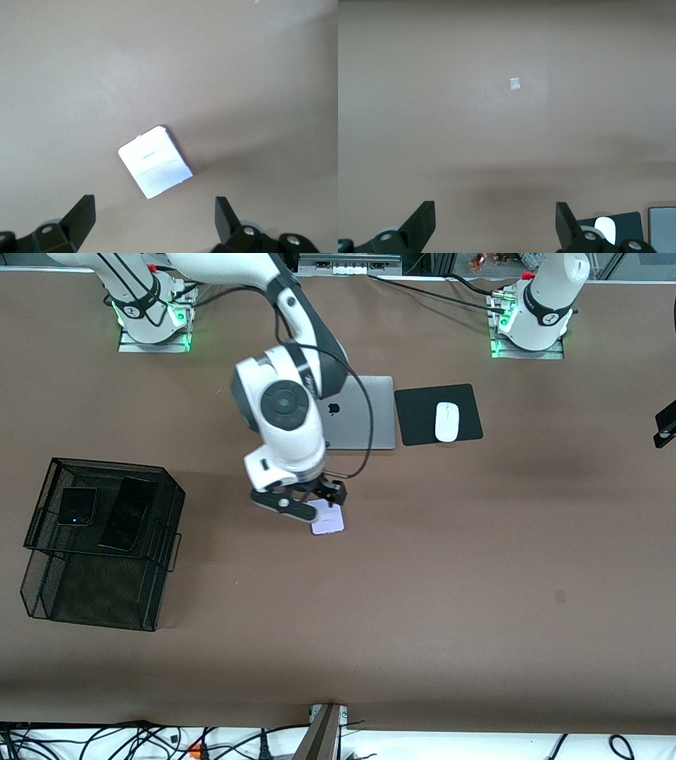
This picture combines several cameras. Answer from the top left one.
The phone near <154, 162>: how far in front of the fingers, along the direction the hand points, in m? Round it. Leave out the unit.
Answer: 0.12
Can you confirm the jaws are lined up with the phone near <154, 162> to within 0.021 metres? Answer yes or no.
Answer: yes
